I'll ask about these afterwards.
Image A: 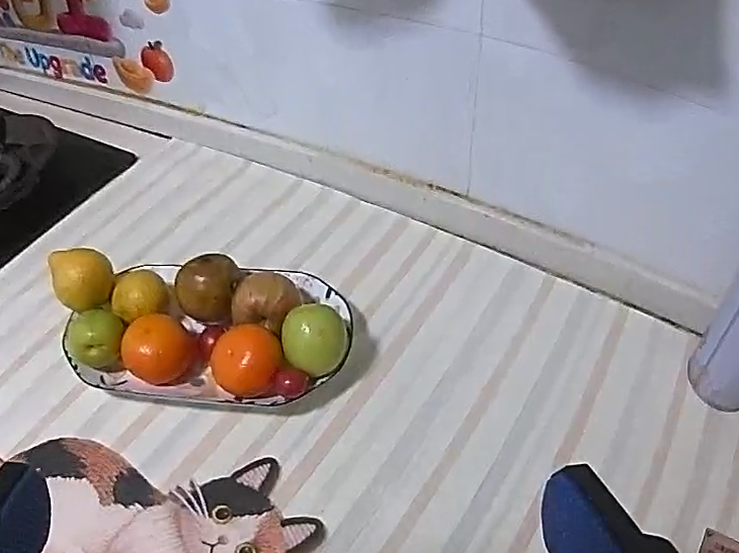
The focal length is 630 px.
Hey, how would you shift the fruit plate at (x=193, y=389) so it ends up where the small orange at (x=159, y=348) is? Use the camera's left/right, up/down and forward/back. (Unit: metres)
left by 0.027 m, up by 0.038 m, back by 0.017 m
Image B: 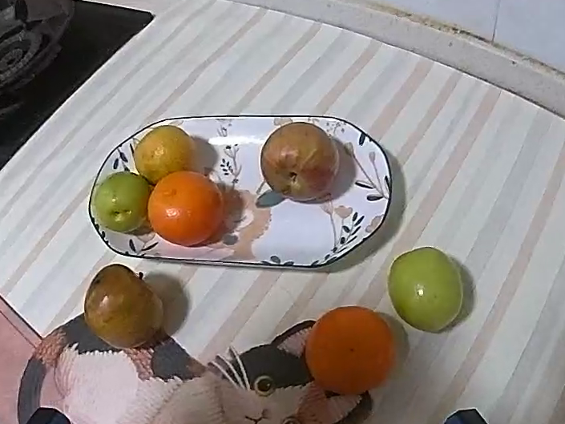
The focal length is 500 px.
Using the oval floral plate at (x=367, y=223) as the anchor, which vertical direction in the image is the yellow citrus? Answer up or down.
up
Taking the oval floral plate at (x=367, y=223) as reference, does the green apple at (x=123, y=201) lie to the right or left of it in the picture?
left
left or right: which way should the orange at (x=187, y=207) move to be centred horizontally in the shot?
right
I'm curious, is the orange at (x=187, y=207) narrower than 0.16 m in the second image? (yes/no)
yes
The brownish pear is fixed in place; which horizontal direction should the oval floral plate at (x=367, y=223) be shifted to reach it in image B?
left
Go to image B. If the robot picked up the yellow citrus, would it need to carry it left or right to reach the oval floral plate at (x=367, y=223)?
right
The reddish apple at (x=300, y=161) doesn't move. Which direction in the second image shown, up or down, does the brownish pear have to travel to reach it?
up
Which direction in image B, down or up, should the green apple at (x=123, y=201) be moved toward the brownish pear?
down
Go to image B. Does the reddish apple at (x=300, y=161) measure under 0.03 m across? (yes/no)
no
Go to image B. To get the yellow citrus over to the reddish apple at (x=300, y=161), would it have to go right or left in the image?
right
